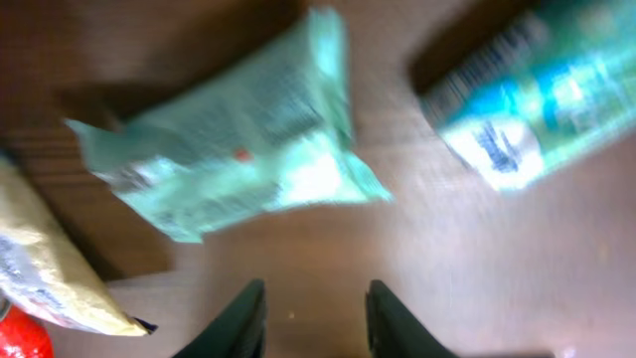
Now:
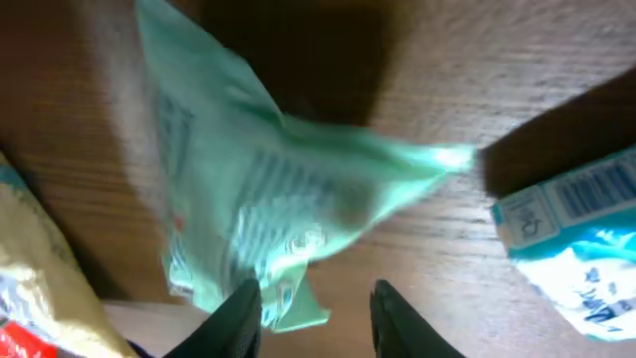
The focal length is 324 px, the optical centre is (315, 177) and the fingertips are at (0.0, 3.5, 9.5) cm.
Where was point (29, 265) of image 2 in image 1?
[35, 227]
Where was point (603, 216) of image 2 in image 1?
[485, 79]
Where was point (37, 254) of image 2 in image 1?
[38, 220]
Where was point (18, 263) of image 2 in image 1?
[26, 225]
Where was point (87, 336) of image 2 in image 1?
[94, 302]
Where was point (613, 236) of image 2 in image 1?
[494, 92]
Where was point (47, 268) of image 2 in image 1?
[50, 235]
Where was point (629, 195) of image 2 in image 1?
[497, 61]
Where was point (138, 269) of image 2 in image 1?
[128, 241]
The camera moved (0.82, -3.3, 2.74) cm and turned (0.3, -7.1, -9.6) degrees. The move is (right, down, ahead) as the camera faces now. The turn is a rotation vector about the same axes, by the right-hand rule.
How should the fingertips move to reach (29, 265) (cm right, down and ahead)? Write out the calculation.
In image 1: (35, 227)
Lens distortion: small
With the camera's turn undone = (35, 227) rotated by (-0.3, 7.1, 9.6) degrees = (94, 184)
Parallax in y = 184 − 265 = -81 px
Pixels from centre = 184 − 177 = 7 px
Depth = (focal length × move down − pixels from centre × move ahead) ÷ parallax = (324 × (-3.3) − 7 × 2.74) ÷ (-81) = (-1069.2 − 19.18) ÷ (-81) = -1088.38 ÷ (-81) = 13.4 cm
Right of the camera ≈ -12.0 cm
Down from the camera ≈ 3.7 cm
Offset = (right, down, depth) − fingertips = (-12.0, 3.7, 13.4) − (0.0, 3.5, 9.5) = (-12.0, 0.2, 3.9) cm
Would the fingertips close on that exact spot? no
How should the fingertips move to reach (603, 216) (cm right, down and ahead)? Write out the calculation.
In image 1: (485, 79)
Lens distortion: small
With the camera's turn undone = (485, 79) rotated by (-0.3, 7.1, 9.6) degrees = (555, 109)
Parallax in y = 109 − 216 = -107 px
Pixels from centre = 109 − 177 = -68 px
Depth = (focal length × move down − pixels from centre × move ahead) ÷ parallax = (324 × (-3.3) − (-68) × 2.74) ÷ (-107) = (-1069.2 − (-186.32)) ÷ (-107) = -882.88 ÷ (-107) = 8.3 cm
Right of the camera ≈ 7.5 cm
Down from the camera ≈ 1.0 cm
Offset = (right, down, depth) − fingertips = (7.5, 1.0, 8.3) − (0.0, 3.5, 9.5) = (7.5, -2.5, -1.2) cm
Would the fingertips close on that exact spot? no
